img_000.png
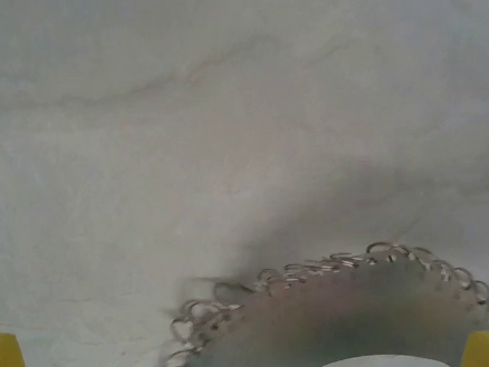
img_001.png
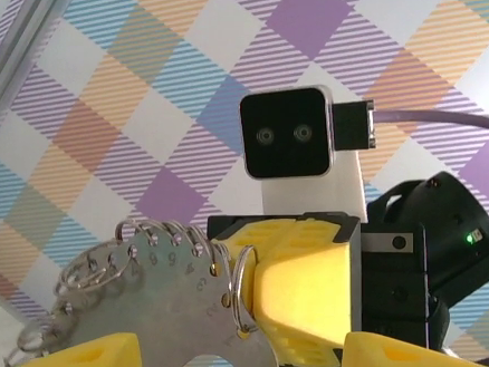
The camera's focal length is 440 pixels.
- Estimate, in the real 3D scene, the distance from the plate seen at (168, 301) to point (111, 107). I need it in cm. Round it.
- 62 cm
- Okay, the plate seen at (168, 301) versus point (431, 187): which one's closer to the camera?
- the plate seen at (168, 301)
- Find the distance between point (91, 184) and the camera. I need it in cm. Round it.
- 72 cm
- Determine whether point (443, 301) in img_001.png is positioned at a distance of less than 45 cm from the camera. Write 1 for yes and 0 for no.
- 1
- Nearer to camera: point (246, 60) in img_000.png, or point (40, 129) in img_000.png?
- point (40, 129) in img_000.png
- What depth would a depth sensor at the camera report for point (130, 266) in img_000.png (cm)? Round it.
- 24 cm
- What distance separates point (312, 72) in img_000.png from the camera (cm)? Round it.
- 30 cm
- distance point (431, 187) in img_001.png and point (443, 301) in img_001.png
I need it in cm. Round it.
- 7 cm
